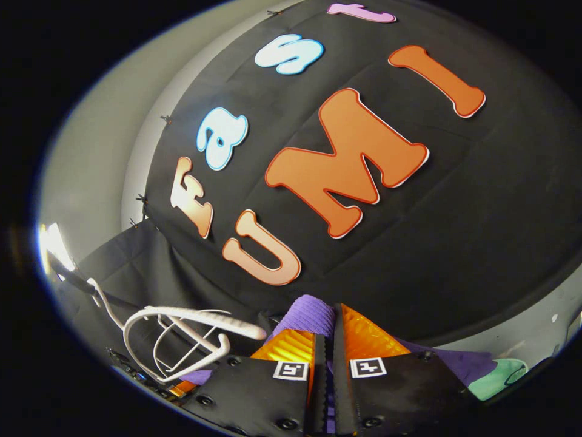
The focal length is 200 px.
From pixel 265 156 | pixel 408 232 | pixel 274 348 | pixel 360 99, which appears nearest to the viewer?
pixel 274 348

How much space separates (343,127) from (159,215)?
95.8 cm

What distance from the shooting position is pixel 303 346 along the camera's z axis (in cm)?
8.0

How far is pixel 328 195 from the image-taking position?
1.709ft

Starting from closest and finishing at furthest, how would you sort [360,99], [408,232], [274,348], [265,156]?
[274,348] < [360,99] < [408,232] < [265,156]

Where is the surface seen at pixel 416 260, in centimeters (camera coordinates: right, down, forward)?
(37.3, 14.6, 48.4)

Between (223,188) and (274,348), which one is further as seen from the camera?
(223,188)

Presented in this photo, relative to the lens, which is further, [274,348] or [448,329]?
[448,329]

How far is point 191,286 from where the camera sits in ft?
2.862

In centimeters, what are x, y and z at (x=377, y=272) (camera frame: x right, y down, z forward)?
(26.7, 19.6, 54.4)

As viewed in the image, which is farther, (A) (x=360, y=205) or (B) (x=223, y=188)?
(B) (x=223, y=188)

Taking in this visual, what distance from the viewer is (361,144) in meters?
0.439

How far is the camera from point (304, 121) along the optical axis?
1.586ft

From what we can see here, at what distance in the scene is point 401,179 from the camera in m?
0.426

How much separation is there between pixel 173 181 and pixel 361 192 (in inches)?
31.86

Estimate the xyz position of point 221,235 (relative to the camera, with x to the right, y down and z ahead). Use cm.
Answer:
(-27.5, 7.2, 72.7)

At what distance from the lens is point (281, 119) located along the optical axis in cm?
50.9

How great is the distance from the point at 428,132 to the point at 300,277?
25.79 inches

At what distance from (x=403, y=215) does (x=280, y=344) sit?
49.5 centimetres

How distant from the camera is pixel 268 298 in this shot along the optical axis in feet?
2.597

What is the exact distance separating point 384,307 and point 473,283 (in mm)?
362

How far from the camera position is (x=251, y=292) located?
0.811 meters

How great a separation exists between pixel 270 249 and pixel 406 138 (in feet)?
1.855
